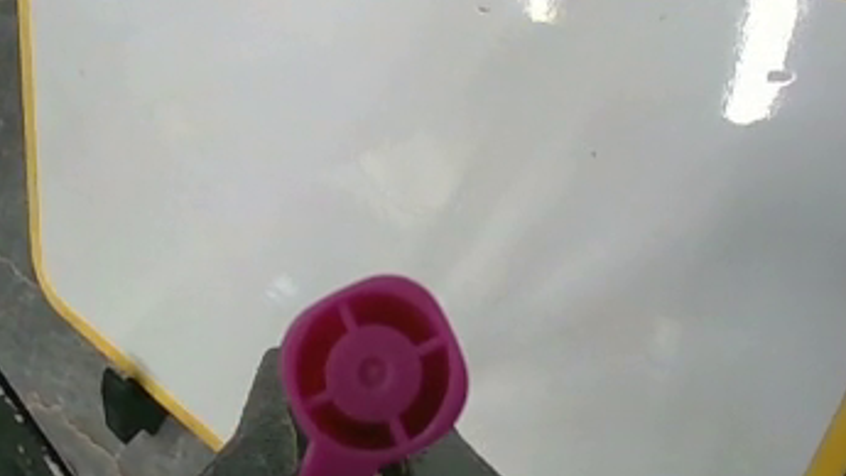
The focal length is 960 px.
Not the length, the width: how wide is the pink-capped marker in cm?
1.7 cm

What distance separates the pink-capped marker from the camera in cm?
9.5 cm

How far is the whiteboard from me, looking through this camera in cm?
18.9 cm

